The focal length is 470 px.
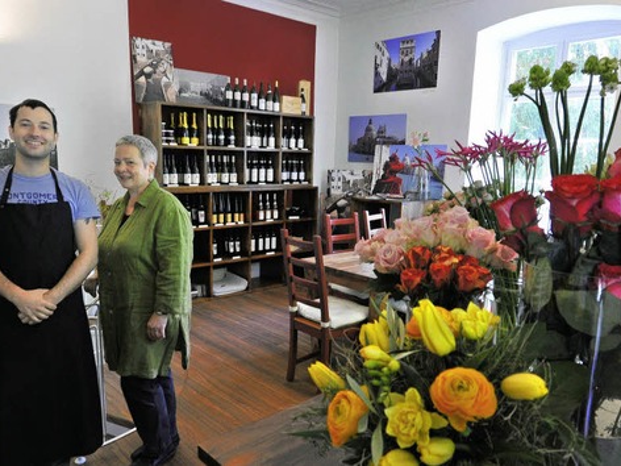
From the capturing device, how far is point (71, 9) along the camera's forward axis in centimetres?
414

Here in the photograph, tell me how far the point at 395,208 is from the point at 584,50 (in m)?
2.38

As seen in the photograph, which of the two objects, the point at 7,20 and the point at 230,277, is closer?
the point at 7,20

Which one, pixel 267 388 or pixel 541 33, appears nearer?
pixel 267 388

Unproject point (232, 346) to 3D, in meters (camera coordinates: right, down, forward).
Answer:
(-0.63, 0.92, 3.82)

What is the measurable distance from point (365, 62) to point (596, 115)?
2692 millimetres

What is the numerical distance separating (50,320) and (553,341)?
1.81 metres

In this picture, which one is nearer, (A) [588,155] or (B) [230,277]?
(A) [588,155]

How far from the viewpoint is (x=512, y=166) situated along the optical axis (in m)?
1.02

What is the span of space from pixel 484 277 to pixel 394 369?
13.6 inches

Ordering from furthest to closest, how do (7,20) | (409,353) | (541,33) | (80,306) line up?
(541,33) > (7,20) > (80,306) > (409,353)

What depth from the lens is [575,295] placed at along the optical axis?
25.6 inches

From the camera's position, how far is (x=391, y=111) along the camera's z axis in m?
5.58

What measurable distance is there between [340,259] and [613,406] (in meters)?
2.65

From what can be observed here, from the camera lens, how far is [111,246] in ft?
6.85

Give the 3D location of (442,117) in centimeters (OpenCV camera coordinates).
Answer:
(144, -126, 509)

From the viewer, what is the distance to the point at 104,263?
2118 millimetres

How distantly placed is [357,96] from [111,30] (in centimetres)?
288

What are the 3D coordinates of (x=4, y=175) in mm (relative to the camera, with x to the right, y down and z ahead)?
(-1157, -217, 1826)

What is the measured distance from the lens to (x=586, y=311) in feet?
2.14

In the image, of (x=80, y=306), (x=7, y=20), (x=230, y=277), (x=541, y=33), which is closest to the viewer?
(x=80, y=306)

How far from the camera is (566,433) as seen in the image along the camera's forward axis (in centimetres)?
57

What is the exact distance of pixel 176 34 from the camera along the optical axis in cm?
477
